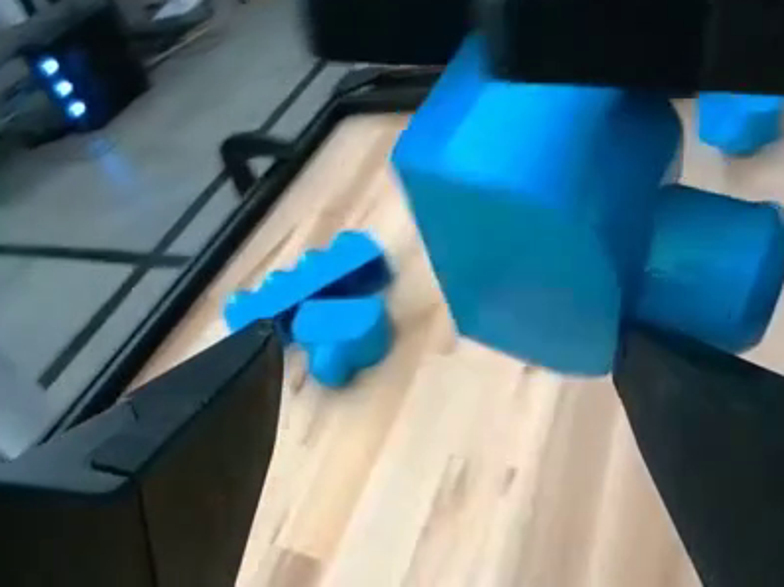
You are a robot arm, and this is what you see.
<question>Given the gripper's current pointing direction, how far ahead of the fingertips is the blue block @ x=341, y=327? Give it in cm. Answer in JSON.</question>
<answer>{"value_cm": 30.7}</answer>
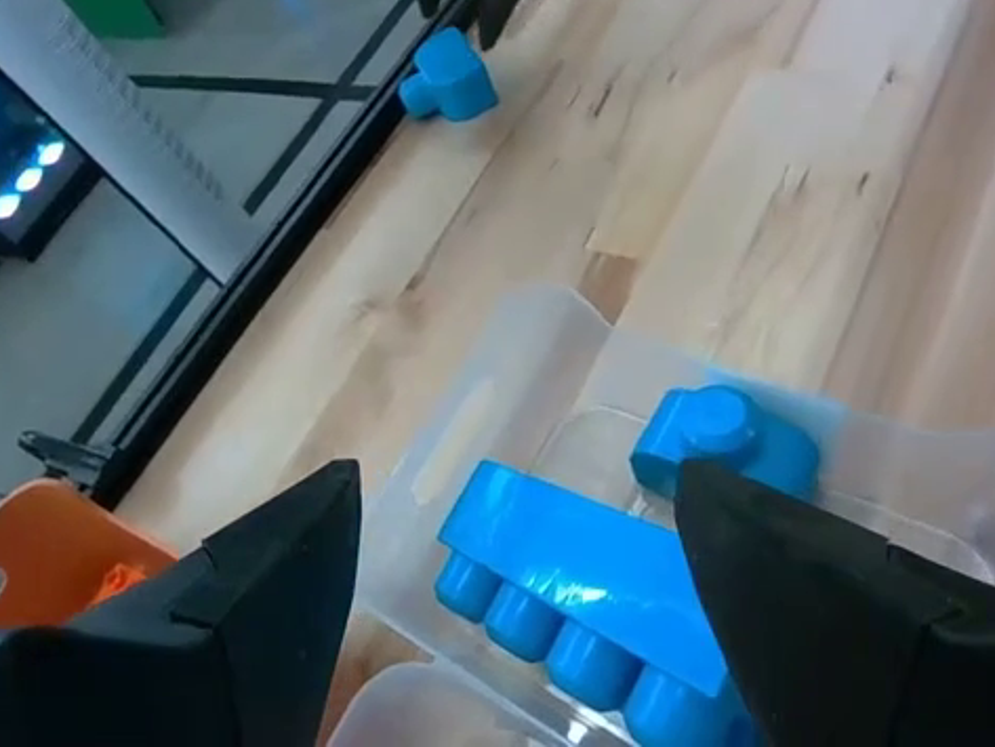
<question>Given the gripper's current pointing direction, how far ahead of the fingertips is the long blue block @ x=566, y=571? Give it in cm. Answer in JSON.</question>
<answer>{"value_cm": 9.1}</answer>
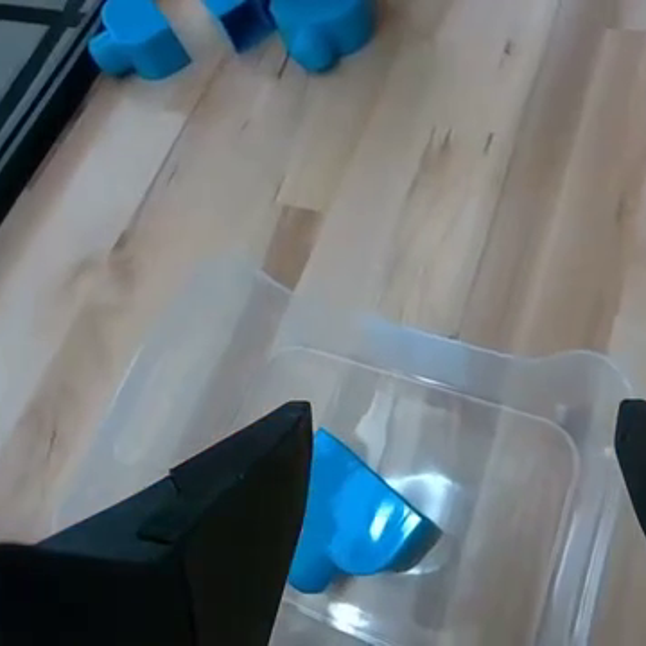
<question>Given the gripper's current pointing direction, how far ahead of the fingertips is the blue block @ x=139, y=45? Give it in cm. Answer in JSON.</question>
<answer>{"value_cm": 34.7}</answer>
